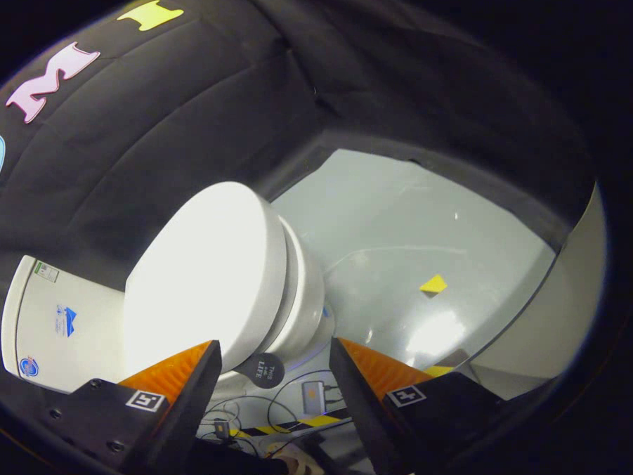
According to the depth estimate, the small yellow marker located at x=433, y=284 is 441 mm from the camera.
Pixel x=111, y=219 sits 632 mm from the camera.
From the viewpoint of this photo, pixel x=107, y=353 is 267 mm away.
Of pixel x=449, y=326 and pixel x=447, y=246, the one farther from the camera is pixel x=447, y=246.
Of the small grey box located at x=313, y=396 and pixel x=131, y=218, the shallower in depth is the small grey box located at x=313, y=396.
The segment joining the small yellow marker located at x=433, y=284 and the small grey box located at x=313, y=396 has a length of 363 mm.
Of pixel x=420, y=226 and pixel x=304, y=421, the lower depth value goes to pixel x=304, y=421.
